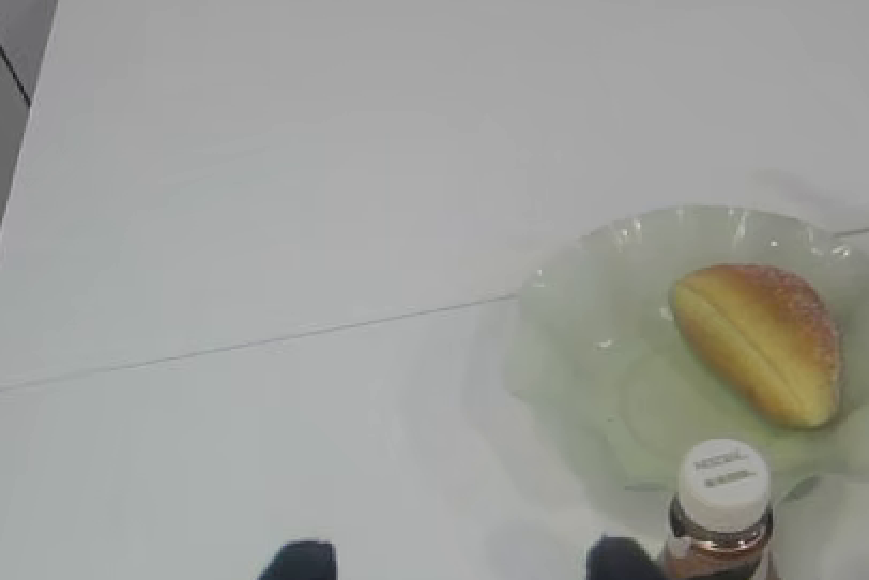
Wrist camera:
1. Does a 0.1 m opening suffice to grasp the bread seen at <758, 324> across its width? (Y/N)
Y.
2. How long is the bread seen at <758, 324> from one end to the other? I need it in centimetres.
10.3 cm.
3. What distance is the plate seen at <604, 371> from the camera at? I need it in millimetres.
617 mm.
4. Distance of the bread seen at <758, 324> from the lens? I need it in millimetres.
558 mm.
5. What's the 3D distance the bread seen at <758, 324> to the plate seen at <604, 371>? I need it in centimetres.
9.7 cm.
